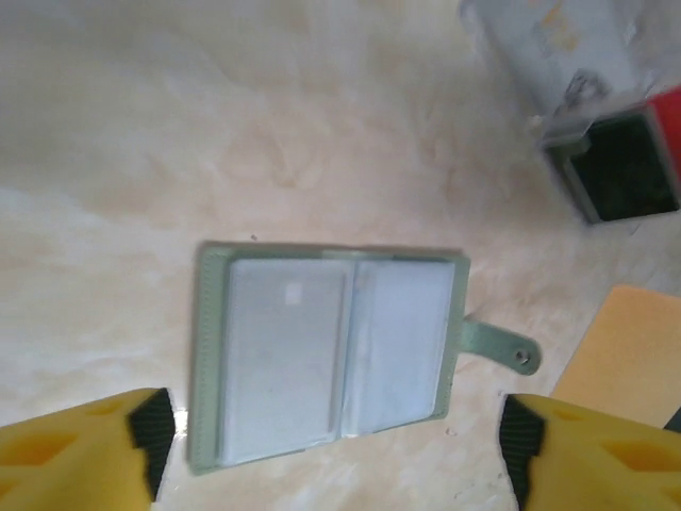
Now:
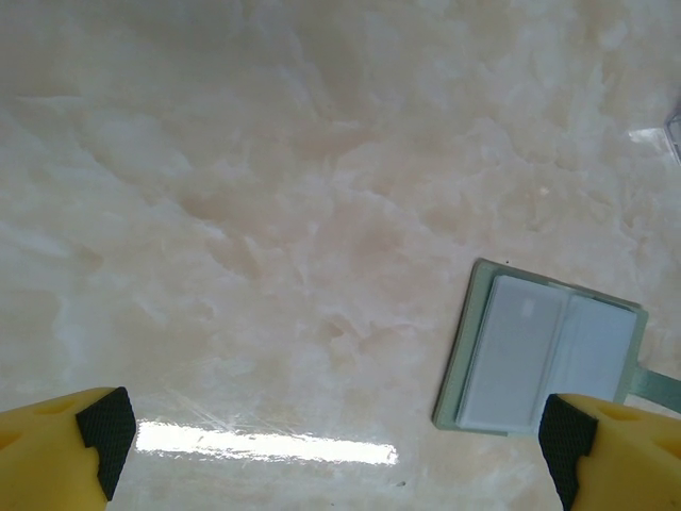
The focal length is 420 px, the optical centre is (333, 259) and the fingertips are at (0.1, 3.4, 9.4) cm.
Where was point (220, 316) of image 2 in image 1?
out of view
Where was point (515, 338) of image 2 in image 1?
[282, 336]
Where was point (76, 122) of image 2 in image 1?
out of view
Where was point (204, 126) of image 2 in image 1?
out of view
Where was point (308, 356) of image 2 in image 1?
out of view
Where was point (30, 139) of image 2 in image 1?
out of view
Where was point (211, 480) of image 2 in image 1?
out of view
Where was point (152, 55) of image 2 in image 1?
out of view
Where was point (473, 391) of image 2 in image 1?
[233, 418]
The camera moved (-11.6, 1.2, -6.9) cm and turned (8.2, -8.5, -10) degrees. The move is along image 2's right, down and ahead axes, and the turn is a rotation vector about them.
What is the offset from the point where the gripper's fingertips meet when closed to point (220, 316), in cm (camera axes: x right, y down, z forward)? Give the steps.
Same point in image 1: out of view, so can't triangulate
Depth by eye: about 20.4 cm
Right of the camera = (x - centre x) * depth / focal length = (220 - 333) * 20.4 / 420 = -5.5 cm
Down from the camera = (y - centre y) * depth / focal length = (316 - 259) * 20.4 / 420 = 2.8 cm
Offset = (right, down, depth) - fingertips = (-5.5, 2.8, 20.4) - (0.1, 3.4, 9.4) = (-5.6, -0.6, 11.0) cm
Between the fingers? no
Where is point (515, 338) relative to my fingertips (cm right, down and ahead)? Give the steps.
Same point in image 1: (282, 336)
Lens distortion: small
With the camera's turn undone = (282, 336) rotated by (-8.2, 8.5, 10) degrees = (325, 394)
Parallax in x = 325 - 515 = -190 px
Pixels from centre = 325 - 333 = -8 px
Depth = (focal length * move right - pixels from centre * move ahead) / parallax = (420 * (-11.6) - (-8) * (-6.9)) / (-190) = (-4872 - 55.2) / (-190) = -4927.2 / (-190) = 25.9 cm
Right of the camera = (x - centre x) * depth / focal length = (515 - 333) * 25.9 / 420 = 11.2 cm
Down from the camera = (y - centre y) * depth / focal length = (338 - 259) * 25.9 / 420 = 4.9 cm
Offset = (right, down, depth) - fingertips = (11.2, 4.9, 25.9) - (0.1, 3.4, 9.4) = (11.1, 1.5, 16.5) cm
Between the fingers? no
